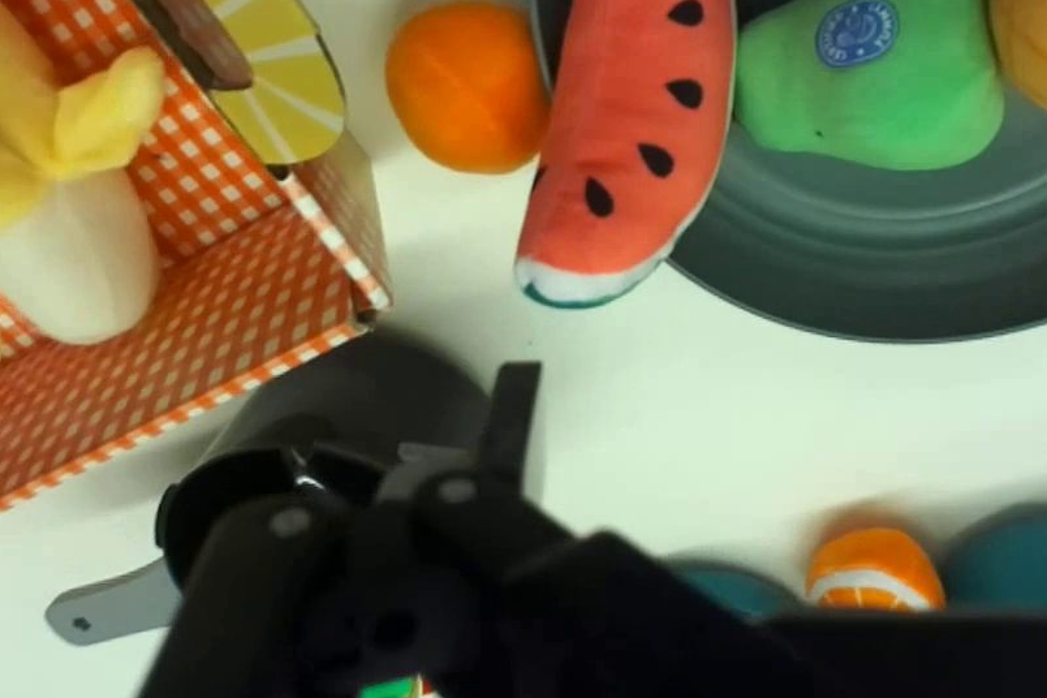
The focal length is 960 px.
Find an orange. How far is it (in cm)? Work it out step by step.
Pixel: (468, 86)
Endpoints: (442, 4), (489, 174)
Span in pixels = sqrt((489 - 442)**2 + (174 - 4)**2) = 176 px
True span ~ 5.4 cm
Depth = focal length * true span / span in pixels = 960 * 5.4 / 176 = 29.5 cm
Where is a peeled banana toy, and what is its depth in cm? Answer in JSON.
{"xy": [18, 158], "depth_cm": 29.2}
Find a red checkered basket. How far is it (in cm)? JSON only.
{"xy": [98, 404], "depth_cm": 31.1}
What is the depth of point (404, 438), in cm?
32.5
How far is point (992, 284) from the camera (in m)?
0.339
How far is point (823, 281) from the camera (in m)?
0.345
